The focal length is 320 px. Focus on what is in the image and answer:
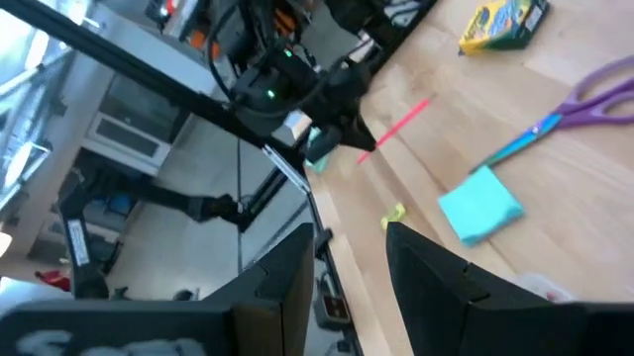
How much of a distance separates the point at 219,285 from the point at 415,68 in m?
2.79

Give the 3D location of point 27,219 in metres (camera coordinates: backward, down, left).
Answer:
(-5.065, 0.613, 4.654)

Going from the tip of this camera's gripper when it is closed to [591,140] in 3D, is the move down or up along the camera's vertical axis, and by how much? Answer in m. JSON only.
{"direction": "up", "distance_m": 0.060}

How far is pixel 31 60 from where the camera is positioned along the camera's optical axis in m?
3.76

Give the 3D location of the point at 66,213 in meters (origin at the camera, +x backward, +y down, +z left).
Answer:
(-0.608, 0.062, 0.483)

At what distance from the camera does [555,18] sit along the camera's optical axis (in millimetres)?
428

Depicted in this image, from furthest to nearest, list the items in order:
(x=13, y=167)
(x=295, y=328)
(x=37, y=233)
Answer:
(x=37, y=233), (x=13, y=167), (x=295, y=328)

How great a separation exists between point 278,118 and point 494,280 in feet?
1.17

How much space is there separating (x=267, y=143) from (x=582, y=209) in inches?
23.78

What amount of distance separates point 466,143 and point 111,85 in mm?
6070

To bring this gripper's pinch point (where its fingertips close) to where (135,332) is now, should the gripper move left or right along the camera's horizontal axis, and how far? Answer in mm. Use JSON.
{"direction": "left", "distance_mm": 31}

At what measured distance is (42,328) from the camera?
0.118 feet

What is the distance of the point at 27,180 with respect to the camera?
4897 mm

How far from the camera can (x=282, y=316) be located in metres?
0.06

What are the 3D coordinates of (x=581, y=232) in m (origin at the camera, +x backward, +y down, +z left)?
(-0.307, 0.051, -0.255)

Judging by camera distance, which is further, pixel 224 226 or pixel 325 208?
pixel 224 226

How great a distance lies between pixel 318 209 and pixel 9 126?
5588 mm

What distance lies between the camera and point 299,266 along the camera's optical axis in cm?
7.4

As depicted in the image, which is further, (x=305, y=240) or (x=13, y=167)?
(x=13, y=167)

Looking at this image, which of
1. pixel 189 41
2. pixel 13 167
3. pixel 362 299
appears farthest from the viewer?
pixel 13 167

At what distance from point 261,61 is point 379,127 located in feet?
1.01

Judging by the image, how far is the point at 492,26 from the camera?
1.547 ft

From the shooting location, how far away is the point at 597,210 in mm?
305

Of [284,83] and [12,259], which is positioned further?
[12,259]

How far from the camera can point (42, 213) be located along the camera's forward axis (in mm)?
5145

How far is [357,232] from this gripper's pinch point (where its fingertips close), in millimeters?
458

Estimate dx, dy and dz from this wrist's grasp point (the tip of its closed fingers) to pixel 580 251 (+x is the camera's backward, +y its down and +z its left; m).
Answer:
(-0.194, 0.049, -0.239)
